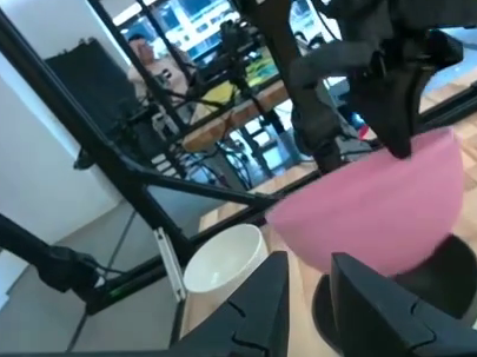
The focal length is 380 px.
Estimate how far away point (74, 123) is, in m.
0.663
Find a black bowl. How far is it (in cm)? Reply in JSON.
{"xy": [444, 281], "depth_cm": 32.6}
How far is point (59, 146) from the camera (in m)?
3.689
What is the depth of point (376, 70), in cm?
29.4
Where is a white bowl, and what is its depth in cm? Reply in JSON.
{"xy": [230, 256], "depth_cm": 67.8}
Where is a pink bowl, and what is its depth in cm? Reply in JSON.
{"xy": [376, 211], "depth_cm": 24.3}
